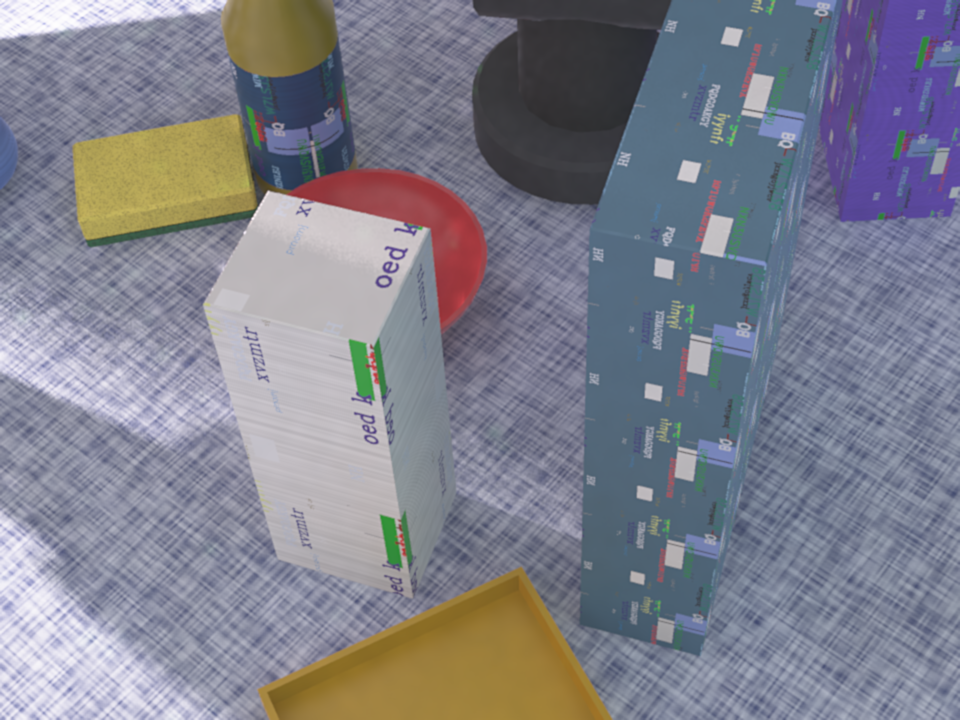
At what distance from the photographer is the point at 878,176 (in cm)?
85.8

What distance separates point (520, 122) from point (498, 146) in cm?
2.0

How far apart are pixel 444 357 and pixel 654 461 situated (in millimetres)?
254

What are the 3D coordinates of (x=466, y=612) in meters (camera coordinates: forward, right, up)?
(0.740, -0.007, -0.123)

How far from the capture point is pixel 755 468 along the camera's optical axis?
2.589 ft

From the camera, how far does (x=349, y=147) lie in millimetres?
903

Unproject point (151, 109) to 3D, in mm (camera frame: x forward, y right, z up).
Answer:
(970, -209, 160)

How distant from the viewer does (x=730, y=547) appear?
2.499 ft

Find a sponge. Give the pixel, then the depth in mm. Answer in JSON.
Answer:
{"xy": [163, 180], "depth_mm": 897}

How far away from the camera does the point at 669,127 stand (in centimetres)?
53.7

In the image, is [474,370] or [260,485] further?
[474,370]

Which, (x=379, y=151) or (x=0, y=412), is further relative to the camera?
(x=379, y=151)

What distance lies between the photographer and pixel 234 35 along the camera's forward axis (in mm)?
820

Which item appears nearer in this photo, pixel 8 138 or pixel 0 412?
pixel 0 412

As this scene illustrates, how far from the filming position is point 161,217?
892mm

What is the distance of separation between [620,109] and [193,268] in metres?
0.265

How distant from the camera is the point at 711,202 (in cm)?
51.4

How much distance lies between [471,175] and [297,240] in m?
0.316
